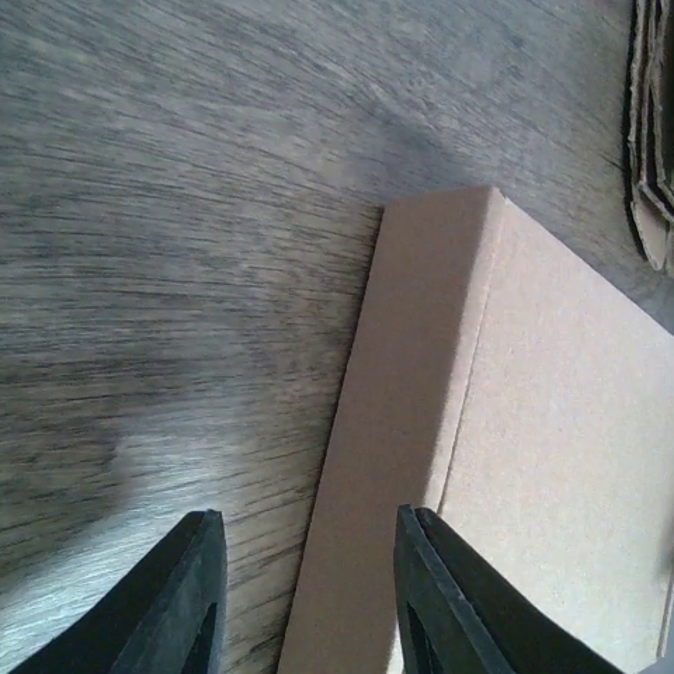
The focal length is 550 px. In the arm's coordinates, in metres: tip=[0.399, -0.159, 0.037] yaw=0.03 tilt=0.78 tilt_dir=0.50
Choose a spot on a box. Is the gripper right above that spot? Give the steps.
Box: pixel (516, 400)
Spot straight below the gripper: (221, 496)
Gap right in the picture ≈ 0.062 m
Gap up in the picture ≈ 0.016 m
Picture right, in the arm's axes = (cos(yaw), sin(yaw)) = (cos(0.03), sin(0.03)) = (1.000, 0.030)
Picture up, in the arm's axes = (-sin(yaw), cos(yaw)) = (-0.030, 1.000)
Move = gap right · picture right + gap up · picture up = 0.062 · (1.000, 0.030) + 0.016 · (-0.030, 1.000) = (0.062, 0.018) m
New position = tip + move = (0.399, -0.159) + (0.062, 0.018) = (0.461, -0.141) m
Length of the move = √(0.062² + 0.018²) = 0.065 m
Lined up (within 0.02 m)? 0.065 ≥ 0.02, so no
